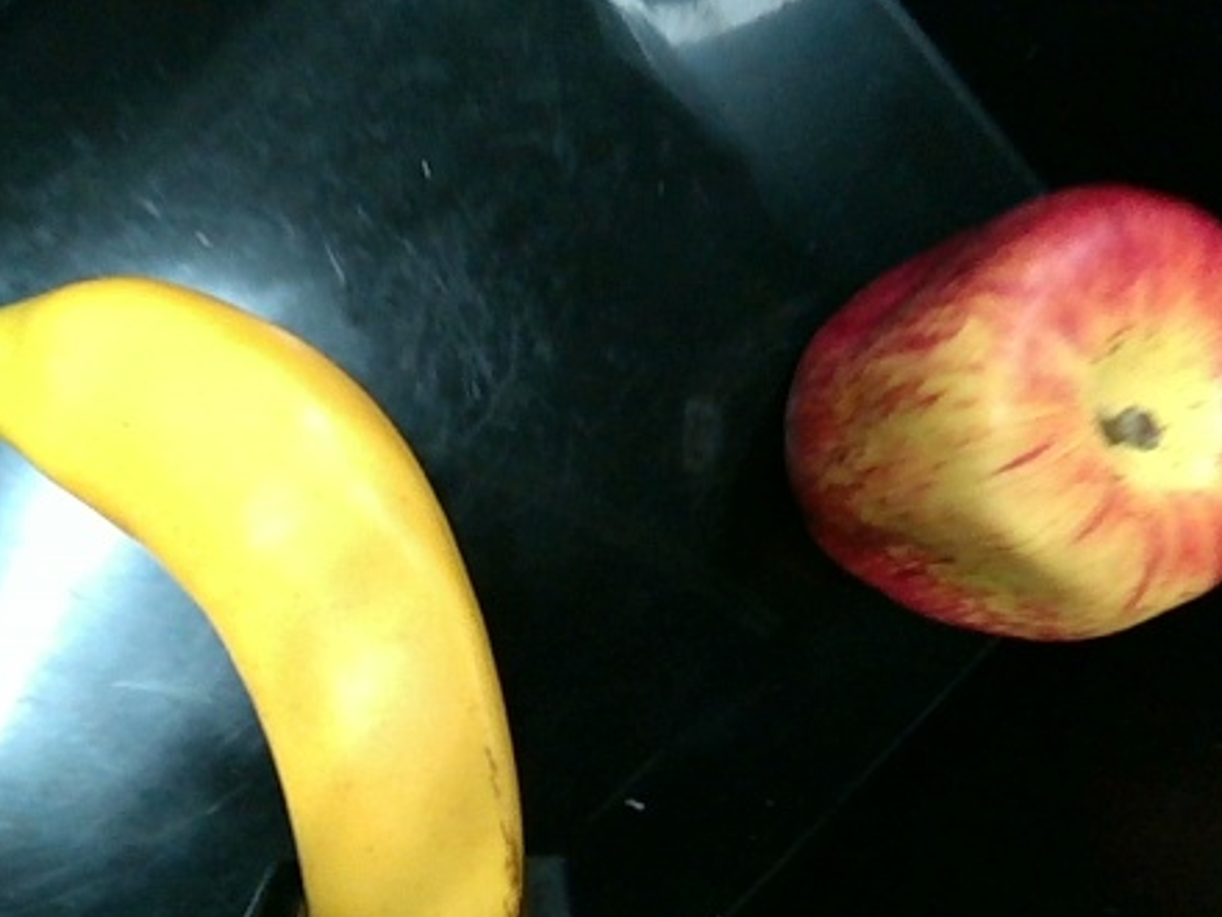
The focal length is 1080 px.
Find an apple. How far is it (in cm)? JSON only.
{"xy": [1051, 426], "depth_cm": 14.9}
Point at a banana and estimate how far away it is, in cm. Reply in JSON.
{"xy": [162, 404], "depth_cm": 14.3}
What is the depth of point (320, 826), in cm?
14.1
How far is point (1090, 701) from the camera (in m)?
0.191
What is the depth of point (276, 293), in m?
0.196
